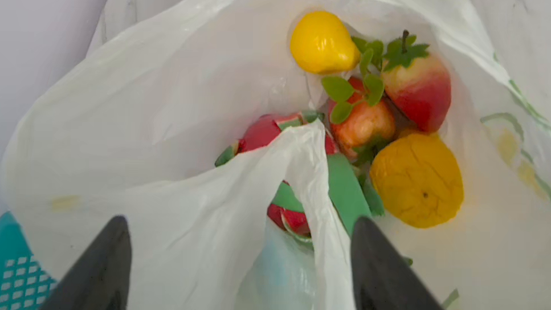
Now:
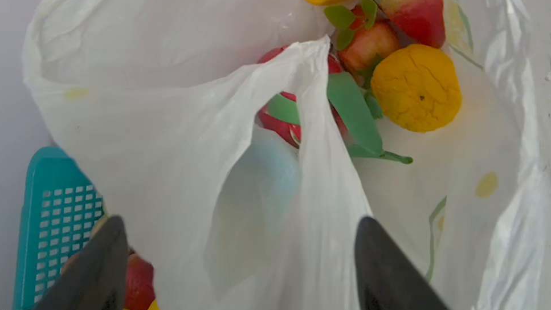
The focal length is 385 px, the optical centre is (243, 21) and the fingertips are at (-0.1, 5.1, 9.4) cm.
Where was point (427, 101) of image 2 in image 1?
[431, 198]
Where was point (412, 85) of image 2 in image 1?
[416, 182]
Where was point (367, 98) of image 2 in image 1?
[365, 189]
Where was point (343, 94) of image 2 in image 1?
[342, 189]
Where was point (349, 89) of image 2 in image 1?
[347, 180]
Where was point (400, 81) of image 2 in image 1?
[403, 178]
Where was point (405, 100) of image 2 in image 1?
[409, 197]
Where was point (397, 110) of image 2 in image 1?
[400, 207]
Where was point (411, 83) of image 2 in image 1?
[414, 180]
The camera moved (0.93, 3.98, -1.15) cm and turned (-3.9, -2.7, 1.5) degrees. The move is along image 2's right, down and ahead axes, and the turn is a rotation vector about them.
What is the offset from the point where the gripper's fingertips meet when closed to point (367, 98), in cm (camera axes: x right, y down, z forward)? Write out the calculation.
In image 1: (365, 189)
Lens distortion: small, but non-square pixels can throw off triangulation
Depth: about 30.7 cm
Right of the camera: about 10.0 cm
Down from the camera: about 5.8 cm
From the fingertips = (right, down, depth) - fingertips = (10.0, 5.8, 30.7) - (-0.1, 5.1, 9.4) = (10.1, 0.7, 21.3) cm
Is that point where the fingertips would close? no
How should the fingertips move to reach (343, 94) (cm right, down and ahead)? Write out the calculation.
In image 1: (342, 189)
Lens distortion: small, but non-square pixels can throw off triangulation
Depth: about 29.0 cm
Right of the camera: about 7.5 cm
Down from the camera: about 5.2 cm
From the fingertips = (right, down, depth) - fingertips = (7.5, 5.2, 29.0) - (-0.1, 5.1, 9.4) = (7.6, 0.1, 19.6) cm
Is that point where the fingertips would close? no
